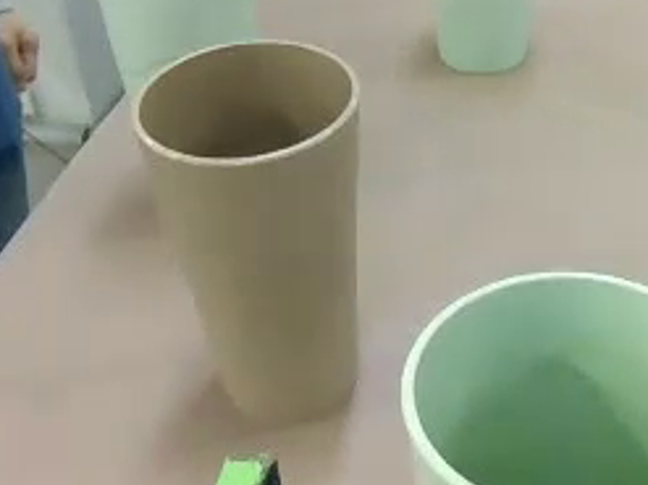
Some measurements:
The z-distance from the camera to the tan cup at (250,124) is 39.9 centimeters.
